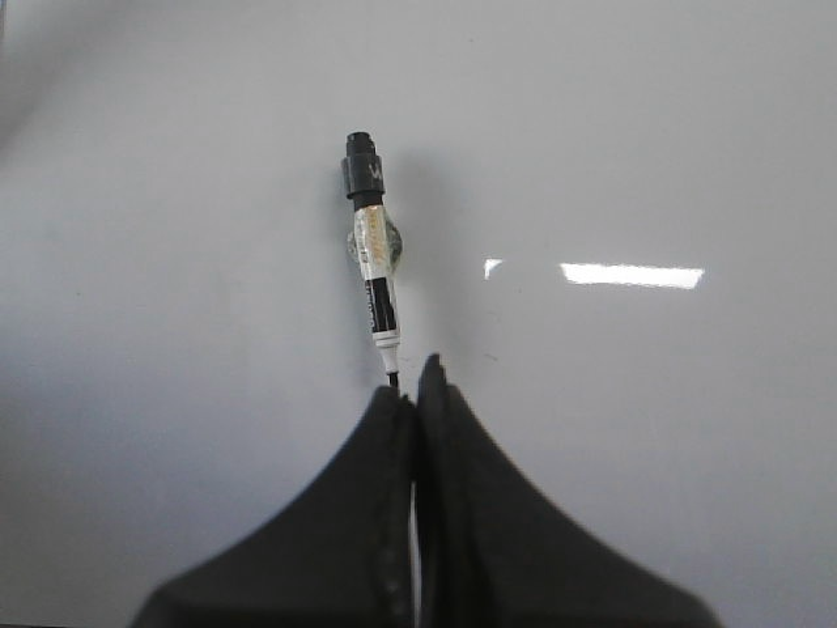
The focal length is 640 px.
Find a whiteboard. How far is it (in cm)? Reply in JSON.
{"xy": [680, 145], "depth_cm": 36.4}
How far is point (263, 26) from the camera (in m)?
0.377
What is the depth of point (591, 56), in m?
0.370
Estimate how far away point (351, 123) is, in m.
0.371
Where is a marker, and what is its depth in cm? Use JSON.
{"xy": [373, 241], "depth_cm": 33.7}
